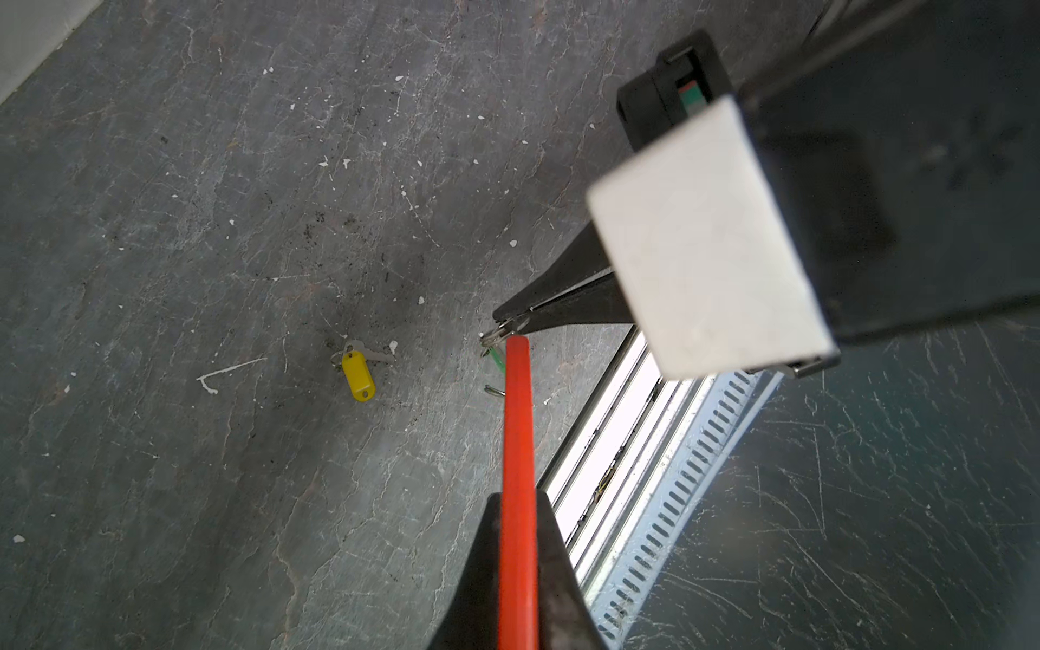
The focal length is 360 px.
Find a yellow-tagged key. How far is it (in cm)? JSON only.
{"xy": [355, 369], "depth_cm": 36.4}
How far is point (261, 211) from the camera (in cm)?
39.2
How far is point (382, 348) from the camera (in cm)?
37.2
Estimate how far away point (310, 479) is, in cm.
35.3
